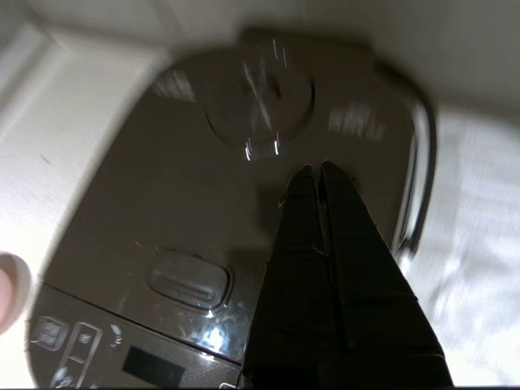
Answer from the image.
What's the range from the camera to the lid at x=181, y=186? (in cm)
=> 27.3
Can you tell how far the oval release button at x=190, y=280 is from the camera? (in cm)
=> 24.6
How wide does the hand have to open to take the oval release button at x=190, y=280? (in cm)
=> 3.1
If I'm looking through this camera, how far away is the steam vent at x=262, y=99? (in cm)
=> 28.7
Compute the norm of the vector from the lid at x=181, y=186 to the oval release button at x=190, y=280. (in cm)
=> 6.9
